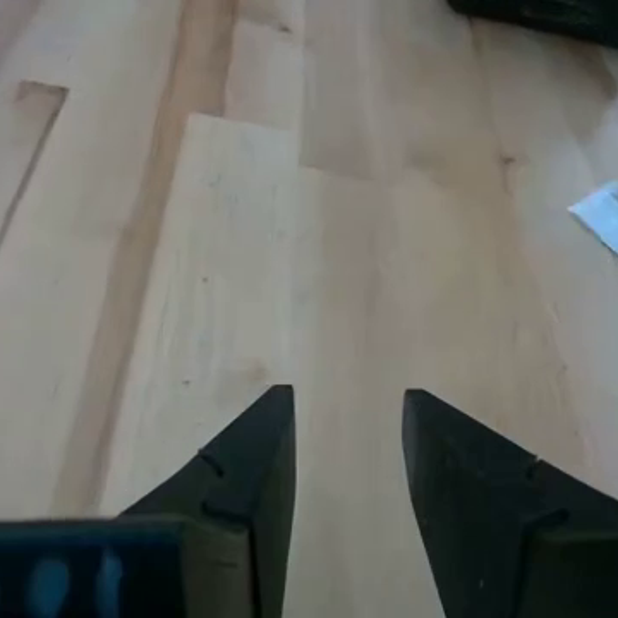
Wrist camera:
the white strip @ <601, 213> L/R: right
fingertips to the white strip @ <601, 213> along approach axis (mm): 134
